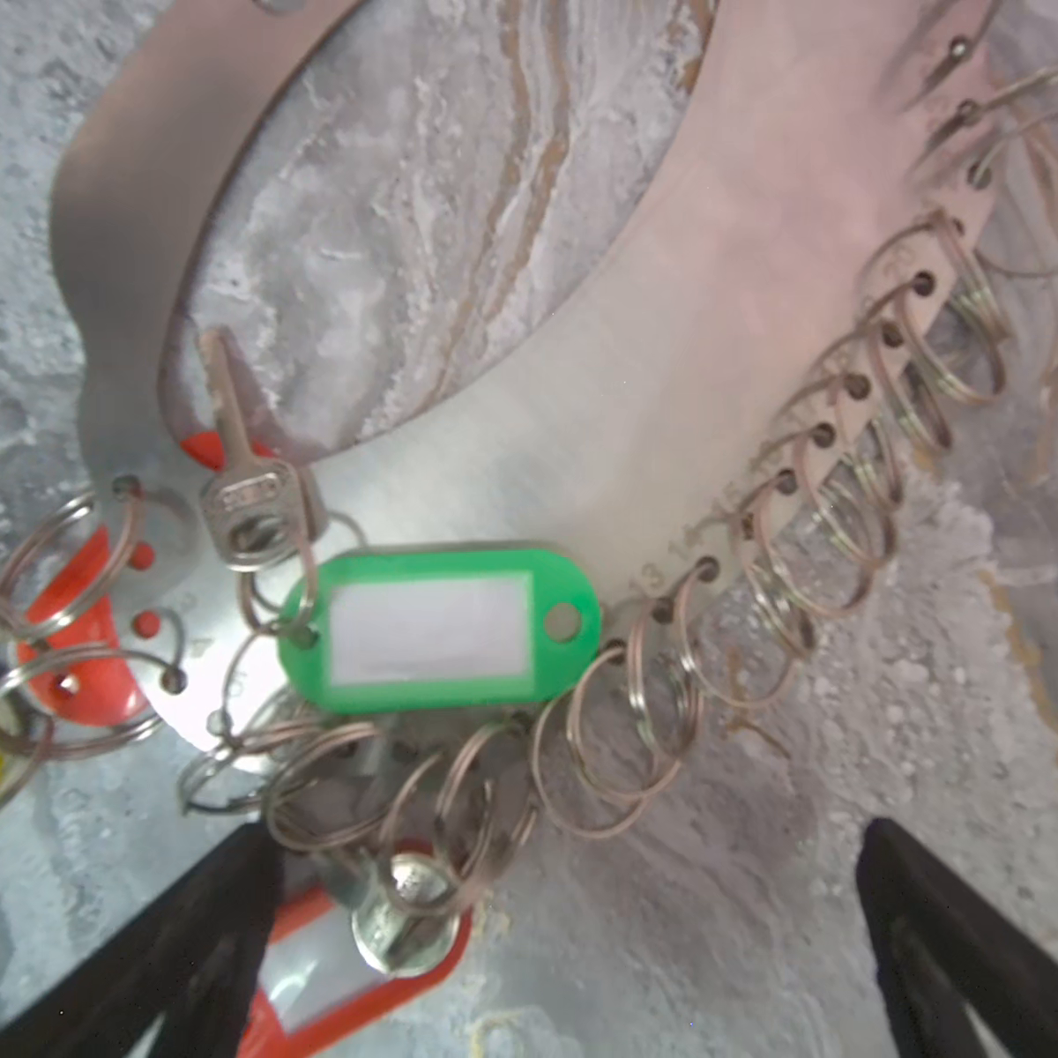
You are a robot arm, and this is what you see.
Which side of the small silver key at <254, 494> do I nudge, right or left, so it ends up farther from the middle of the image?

right

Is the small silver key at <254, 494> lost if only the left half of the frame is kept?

no

